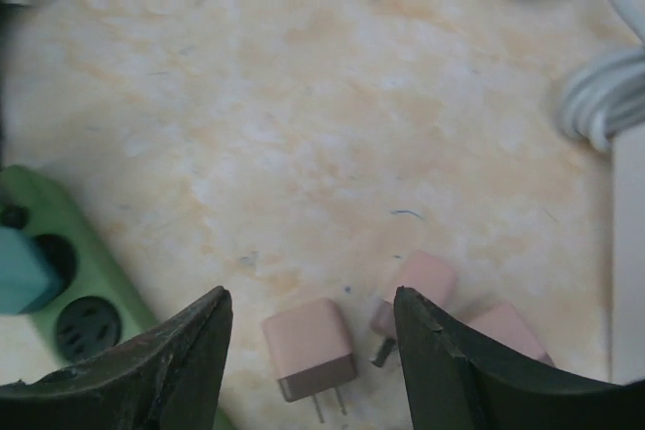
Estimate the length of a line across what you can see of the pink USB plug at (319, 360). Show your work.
Actual size ≈ 4.2 cm
Opposite edges: (275, 376), (352, 349)
Size in pixels = √((352 − 275)² + (376 − 349)²) = 82 px
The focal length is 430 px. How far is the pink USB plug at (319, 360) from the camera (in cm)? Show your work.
Distance = focal length × actual size ÷ size in pixels = 430 × 4.2 ÷ 82 = 22.0 cm
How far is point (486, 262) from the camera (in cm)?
25.1
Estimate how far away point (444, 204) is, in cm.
26.0
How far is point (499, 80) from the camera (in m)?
0.277
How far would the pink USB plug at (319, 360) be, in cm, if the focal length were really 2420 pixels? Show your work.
Distance = focal length × actual size ÷ size in pixels = 2420 × 4.2 ÷ 82 = 124.0 cm
